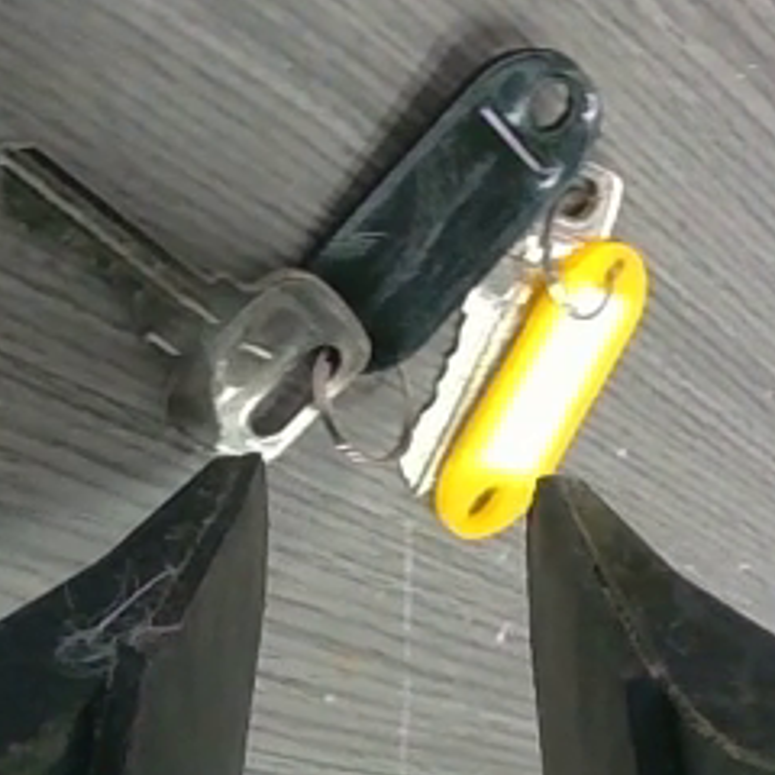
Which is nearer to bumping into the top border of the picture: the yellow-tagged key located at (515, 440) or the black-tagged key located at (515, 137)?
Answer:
the black-tagged key
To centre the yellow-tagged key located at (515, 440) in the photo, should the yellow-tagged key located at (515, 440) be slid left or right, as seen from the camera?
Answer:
left
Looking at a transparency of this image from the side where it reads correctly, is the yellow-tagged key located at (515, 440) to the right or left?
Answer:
right
